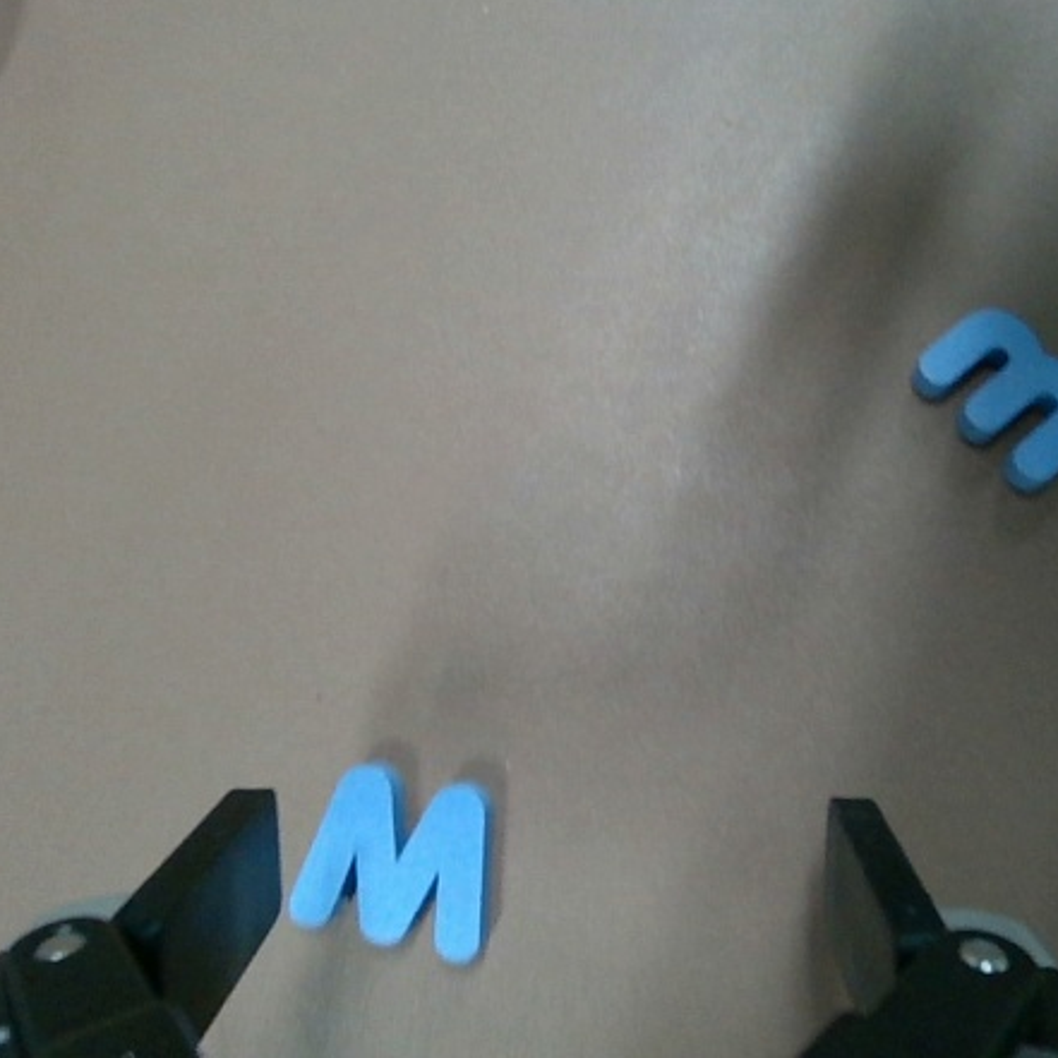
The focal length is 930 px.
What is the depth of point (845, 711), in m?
0.186
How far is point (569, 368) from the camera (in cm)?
21.1
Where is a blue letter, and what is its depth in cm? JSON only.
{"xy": [356, 855], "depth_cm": 18.1}
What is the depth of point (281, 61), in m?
0.240
